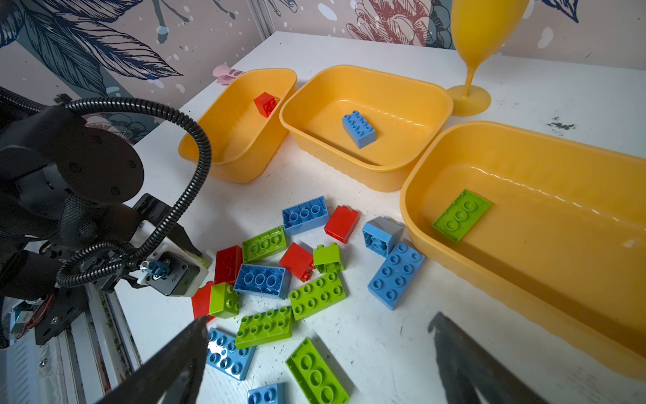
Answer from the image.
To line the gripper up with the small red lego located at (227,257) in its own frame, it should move 12.7 cm to the left and 12.1 cm down.
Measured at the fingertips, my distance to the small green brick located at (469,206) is 25.1 cm.
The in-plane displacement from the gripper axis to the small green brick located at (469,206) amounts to 17.8 cm to the right and 4.3 cm down.
